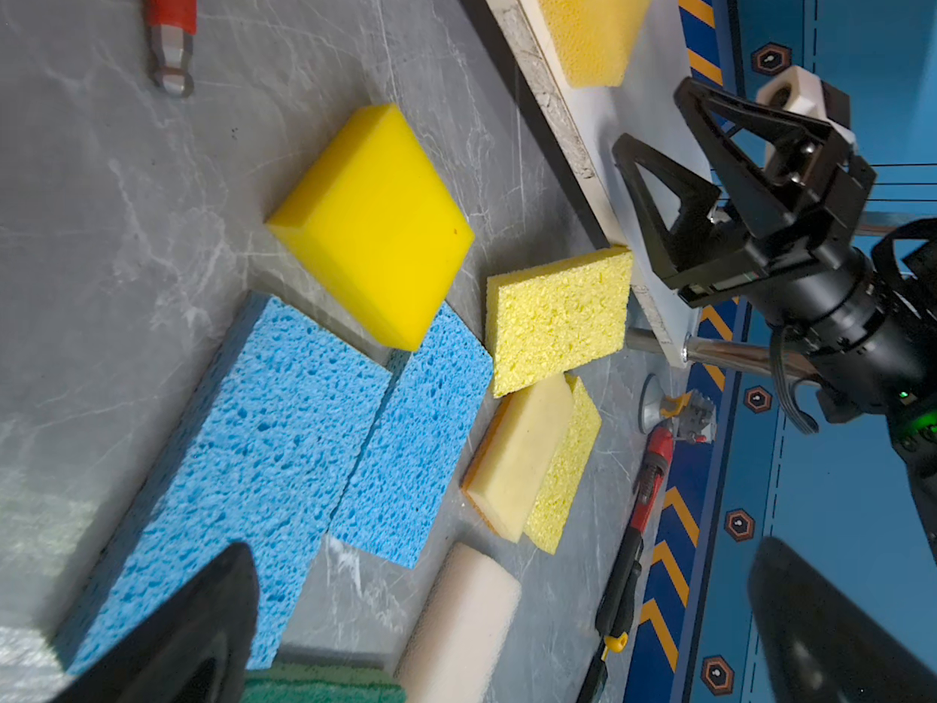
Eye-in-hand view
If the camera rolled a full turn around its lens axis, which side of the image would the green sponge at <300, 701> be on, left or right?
left
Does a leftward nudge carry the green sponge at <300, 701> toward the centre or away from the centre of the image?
away from the centre
